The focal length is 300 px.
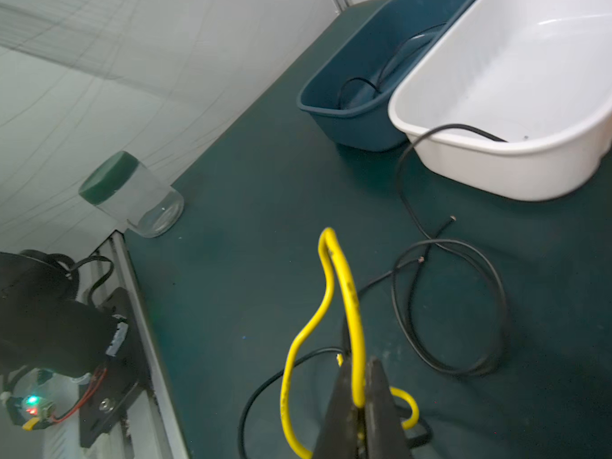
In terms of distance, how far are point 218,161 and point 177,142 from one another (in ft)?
0.442

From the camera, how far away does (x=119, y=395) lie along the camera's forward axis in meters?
0.337

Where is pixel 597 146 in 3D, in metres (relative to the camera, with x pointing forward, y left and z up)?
(0.151, -0.175, 0.046)

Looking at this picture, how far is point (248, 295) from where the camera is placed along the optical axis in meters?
0.326

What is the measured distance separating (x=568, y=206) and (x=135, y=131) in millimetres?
696

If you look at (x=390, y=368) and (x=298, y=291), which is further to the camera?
(x=298, y=291)

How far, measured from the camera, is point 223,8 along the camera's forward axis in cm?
64.1

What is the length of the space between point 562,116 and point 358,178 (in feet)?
0.634

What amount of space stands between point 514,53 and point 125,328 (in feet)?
1.723

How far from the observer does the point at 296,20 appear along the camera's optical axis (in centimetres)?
72.0

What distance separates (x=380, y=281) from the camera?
23.9cm

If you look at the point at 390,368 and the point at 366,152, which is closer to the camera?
the point at 390,368

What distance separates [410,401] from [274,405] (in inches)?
4.16

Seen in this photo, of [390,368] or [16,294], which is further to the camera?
[16,294]

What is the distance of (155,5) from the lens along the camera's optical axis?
590 millimetres

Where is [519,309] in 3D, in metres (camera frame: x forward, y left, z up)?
(0.167, -0.129, -0.046)

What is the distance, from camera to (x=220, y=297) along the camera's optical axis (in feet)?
1.154

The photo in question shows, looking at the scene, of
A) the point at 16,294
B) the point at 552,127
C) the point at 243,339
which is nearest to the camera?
the point at 552,127

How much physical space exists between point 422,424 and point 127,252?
0.556 meters

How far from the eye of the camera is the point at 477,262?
0.196 m

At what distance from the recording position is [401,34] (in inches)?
16.52

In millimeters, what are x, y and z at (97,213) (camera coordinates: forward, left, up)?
(651, 382, 32)

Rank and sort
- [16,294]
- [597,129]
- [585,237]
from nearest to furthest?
[597,129] < [585,237] < [16,294]
